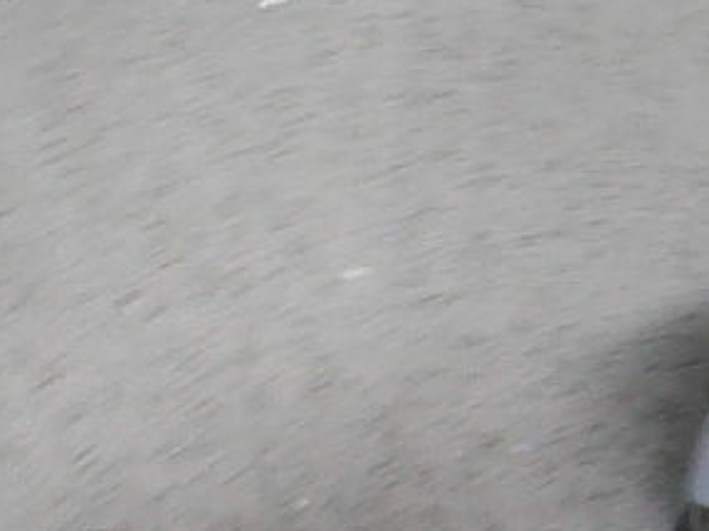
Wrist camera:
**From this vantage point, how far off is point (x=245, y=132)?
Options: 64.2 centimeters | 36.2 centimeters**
36.2 centimeters

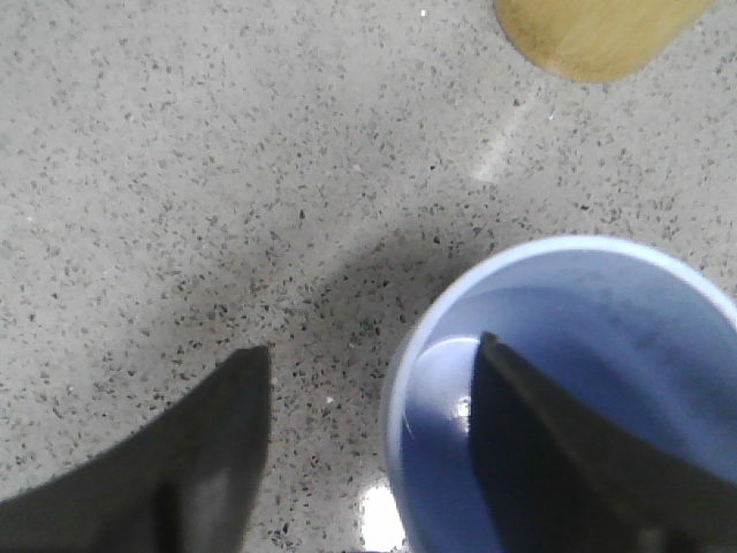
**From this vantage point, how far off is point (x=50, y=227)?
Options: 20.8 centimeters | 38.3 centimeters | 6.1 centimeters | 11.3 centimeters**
20.8 centimeters

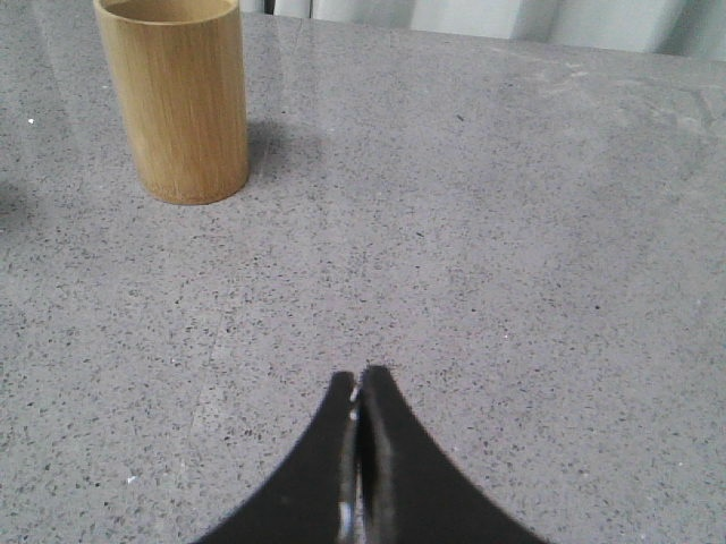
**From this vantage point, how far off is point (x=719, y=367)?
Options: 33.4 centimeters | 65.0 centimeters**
33.4 centimeters

